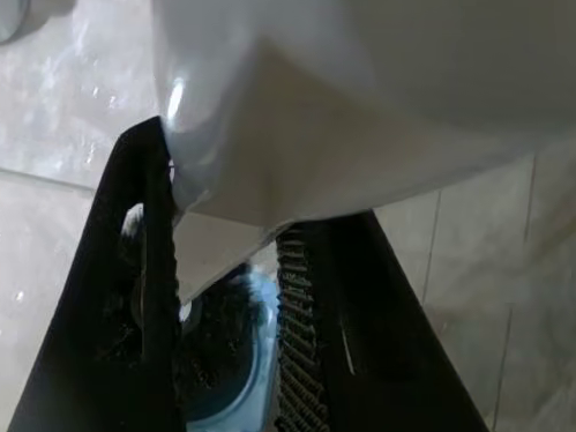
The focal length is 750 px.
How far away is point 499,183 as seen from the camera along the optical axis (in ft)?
2.250

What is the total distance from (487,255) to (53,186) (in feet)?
1.210

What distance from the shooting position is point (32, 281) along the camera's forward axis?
55.4cm

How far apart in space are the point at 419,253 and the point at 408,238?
0.016 metres

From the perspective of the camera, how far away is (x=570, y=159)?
0.712m

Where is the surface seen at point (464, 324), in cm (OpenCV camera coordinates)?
(14.1, 8.9, 65.7)

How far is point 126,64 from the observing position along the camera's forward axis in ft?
1.950

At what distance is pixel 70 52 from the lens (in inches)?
22.78

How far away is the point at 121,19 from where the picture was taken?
0.596 meters

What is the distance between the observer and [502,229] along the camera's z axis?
26.65 inches

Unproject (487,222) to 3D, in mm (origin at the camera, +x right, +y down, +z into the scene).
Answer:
(164, 4, 673)

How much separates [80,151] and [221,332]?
225 millimetres

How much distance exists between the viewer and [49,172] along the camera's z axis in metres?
0.565

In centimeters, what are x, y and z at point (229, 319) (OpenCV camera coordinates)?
(-3.6, 5.9, 43.4)

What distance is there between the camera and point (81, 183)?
0.573 metres
